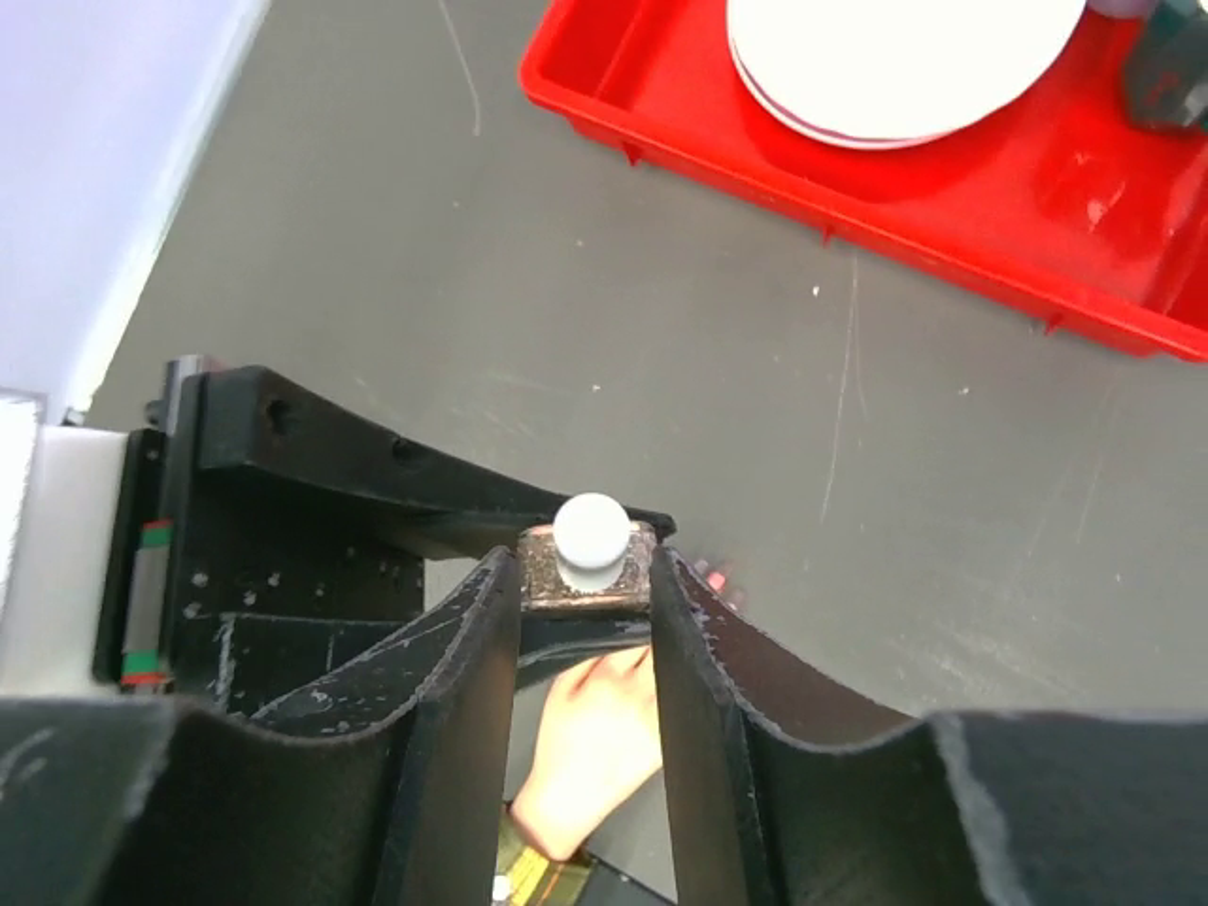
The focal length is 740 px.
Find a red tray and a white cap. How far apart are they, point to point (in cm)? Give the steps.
Red tray: at (1063, 212), depth ≈ 45.9 cm
White cap: at (589, 523), depth ≈ 14.9 cm
Offset across the image ≈ 33.6 cm
Depth offset = 45.9 - 14.9 = 31.0 cm
Straight-line distance = √(offset across the image² + depth offset²) = √(33.6² + 31.0²) = 45.7 cm
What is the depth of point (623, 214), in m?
0.528
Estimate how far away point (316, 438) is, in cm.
15.5
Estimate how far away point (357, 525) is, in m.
0.181
